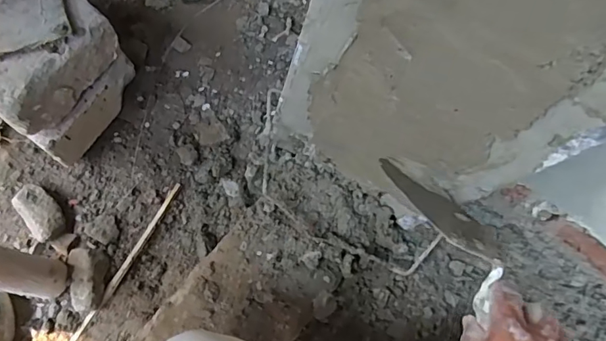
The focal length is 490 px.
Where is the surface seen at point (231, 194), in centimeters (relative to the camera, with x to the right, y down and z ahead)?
(-11.9, 3.9, 78.6)

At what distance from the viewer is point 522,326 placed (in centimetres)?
42.8

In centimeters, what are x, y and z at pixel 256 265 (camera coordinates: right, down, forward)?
(-6.4, 12.6, 64.8)

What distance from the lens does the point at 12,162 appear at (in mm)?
764

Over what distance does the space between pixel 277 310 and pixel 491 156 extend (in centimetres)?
32.7

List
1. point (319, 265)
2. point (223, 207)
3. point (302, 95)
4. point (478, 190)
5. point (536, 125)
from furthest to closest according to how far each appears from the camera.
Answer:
1. point (223, 207)
2. point (319, 265)
3. point (302, 95)
4. point (478, 190)
5. point (536, 125)

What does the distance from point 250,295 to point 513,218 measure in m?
0.387

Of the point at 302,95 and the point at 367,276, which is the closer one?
the point at 302,95

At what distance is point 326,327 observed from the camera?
687 millimetres

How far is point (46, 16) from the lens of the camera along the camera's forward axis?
0.602 meters

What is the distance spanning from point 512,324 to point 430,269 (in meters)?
0.294

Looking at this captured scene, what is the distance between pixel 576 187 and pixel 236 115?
0.488 metres

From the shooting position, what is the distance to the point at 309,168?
691 mm

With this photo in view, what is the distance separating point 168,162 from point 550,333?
0.594 meters

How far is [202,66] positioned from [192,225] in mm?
281

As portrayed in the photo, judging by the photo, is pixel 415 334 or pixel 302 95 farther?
pixel 415 334

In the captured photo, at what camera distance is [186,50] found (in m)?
0.848

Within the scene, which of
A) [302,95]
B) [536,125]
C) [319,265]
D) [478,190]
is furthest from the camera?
[319,265]

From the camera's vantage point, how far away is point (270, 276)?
64.5 cm

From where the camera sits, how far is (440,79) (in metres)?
0.410

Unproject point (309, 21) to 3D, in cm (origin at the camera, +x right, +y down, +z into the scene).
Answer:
(0.4, -14.1, 46.5)

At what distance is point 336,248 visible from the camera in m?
0.653

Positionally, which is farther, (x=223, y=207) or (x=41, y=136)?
(x=223, y=207)
